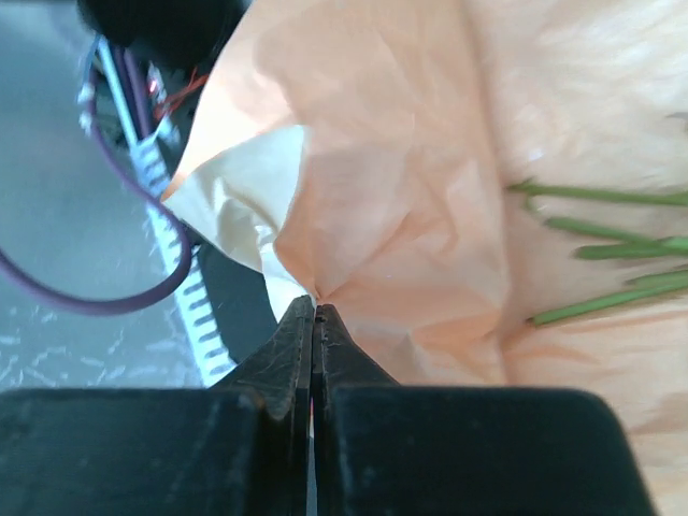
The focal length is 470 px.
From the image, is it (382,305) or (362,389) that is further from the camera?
(382,305)

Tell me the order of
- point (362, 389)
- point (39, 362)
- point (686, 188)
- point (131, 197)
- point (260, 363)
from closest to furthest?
point (362, 389)
point (260, 363)
point (686, 188)
point (131, 197)
point (39, 362)

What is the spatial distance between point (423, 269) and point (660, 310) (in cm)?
11.0

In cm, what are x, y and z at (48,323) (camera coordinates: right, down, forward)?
(-22.9, 5.0, 34.7)

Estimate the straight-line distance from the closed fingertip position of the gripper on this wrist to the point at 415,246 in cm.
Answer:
4.9

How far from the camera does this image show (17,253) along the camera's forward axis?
0.36 m

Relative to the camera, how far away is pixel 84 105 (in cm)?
32.7

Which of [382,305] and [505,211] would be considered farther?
[505,211]

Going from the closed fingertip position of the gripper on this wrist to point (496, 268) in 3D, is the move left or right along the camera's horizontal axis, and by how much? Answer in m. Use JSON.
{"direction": "right", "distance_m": 0.073}

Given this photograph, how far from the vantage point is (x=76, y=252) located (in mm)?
335

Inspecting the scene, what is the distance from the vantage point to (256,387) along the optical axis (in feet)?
0.26

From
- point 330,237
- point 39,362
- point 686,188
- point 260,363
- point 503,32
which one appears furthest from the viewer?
point 39,362

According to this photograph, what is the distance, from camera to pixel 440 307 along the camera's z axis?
0.18 m

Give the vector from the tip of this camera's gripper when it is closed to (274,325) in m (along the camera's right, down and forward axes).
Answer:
(-0.032, 0.023, 0.126)

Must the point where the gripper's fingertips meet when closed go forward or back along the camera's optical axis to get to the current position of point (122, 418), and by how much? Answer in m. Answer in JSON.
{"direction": "back", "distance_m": 0.117}

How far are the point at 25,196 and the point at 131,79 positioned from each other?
0.446 ft

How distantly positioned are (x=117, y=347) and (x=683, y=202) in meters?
0.34

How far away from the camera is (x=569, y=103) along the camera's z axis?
0.22m

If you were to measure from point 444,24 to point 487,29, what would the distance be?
3.1 cm

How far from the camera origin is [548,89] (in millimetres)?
222

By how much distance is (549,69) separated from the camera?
0.22m

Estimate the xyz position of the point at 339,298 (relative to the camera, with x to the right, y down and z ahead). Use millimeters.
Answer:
(-2, 14, 159)

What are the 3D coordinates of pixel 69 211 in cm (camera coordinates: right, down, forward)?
(-20.7, -3.5, 33.8)

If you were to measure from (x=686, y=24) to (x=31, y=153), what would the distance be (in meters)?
0.42

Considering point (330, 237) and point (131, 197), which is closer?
point (330, 237)

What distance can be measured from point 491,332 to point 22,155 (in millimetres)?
374

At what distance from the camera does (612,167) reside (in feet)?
0.70
